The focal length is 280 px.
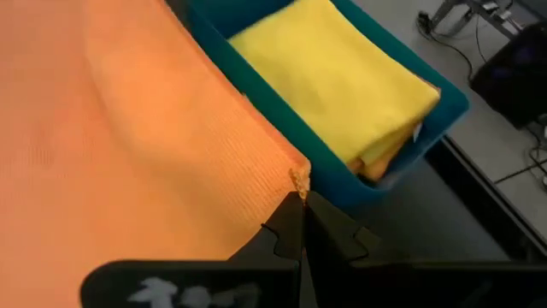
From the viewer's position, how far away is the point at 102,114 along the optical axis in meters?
0.242

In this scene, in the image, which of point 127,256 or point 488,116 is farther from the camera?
point 488,116

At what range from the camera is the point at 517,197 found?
1.539 metres

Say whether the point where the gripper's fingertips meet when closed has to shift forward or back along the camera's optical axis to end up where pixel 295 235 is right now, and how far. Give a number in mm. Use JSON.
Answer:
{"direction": "back", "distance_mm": 41}

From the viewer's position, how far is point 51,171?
209 millimetres

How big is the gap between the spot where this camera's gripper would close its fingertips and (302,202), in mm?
17

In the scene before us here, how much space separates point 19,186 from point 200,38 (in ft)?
0.615

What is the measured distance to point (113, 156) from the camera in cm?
22.5

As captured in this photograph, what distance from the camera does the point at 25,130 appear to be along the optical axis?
0.220 meters

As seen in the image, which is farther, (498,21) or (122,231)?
(498,21)

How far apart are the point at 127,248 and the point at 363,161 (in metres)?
0.200

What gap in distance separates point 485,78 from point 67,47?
7.899ft

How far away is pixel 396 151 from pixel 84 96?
29.8 cm

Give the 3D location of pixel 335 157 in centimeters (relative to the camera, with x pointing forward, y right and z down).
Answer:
(19.6, 4.2, 0.1)

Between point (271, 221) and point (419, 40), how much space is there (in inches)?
100.42

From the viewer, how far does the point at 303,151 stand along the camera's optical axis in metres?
0.222

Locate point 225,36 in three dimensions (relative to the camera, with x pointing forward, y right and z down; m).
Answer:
(0.318, -0.058, -0.139)

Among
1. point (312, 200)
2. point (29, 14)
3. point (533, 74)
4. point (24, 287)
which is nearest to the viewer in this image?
point (312, 200)

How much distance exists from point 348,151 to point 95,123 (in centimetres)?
21.9

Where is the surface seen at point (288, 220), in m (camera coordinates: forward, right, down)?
(0.078, 0.004, 0.018)

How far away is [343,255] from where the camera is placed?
2.38 inches

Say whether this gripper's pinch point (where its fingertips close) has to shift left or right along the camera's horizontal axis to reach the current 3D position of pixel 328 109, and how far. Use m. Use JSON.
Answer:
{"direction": "right", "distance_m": 0.038}

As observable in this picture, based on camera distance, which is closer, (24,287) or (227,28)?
(24,287)

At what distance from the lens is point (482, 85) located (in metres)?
1.957

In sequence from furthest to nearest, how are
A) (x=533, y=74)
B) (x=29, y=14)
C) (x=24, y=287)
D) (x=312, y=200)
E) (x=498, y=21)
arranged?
(x=498, y=21) → (x=533, y=74) → (x=29, y=14) → (x=24, y=287) → (x=312, y=200)

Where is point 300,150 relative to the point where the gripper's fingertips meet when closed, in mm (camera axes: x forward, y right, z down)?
(116, 9, -24)

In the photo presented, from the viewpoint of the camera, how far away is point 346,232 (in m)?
0.070
